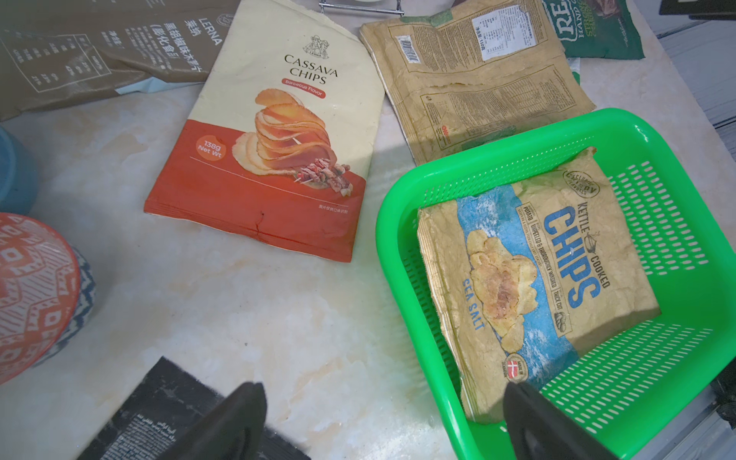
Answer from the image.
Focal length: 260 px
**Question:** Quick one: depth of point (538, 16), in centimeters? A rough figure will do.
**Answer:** 38

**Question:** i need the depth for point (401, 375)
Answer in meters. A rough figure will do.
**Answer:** 0.26

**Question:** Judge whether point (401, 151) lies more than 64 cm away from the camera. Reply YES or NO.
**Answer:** NO

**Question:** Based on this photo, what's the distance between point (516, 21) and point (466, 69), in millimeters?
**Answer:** 108

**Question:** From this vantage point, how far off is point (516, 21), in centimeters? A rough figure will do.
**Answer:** 37

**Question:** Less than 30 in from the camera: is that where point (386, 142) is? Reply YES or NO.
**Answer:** YES

